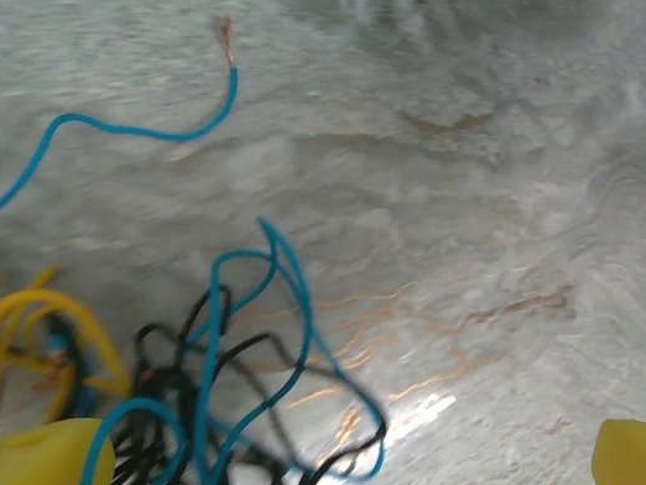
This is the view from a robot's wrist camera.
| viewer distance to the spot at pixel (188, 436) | 0.142 m |
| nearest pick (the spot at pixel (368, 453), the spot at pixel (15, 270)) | The spot at pixel (15, 270) |
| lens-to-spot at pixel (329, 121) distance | 0.166 m |
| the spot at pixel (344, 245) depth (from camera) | 0.163 m |
